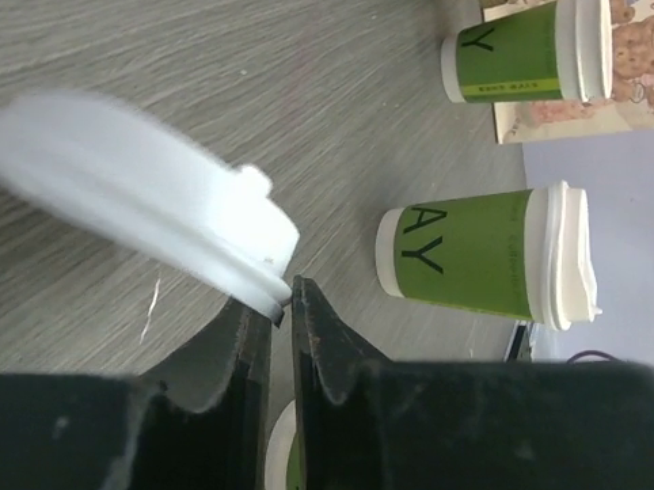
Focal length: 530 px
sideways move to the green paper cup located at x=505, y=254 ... Right: 12.3 cm.
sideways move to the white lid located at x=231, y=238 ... Left: 1.0 cm.
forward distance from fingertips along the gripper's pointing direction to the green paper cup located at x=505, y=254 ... 9.1 cm.
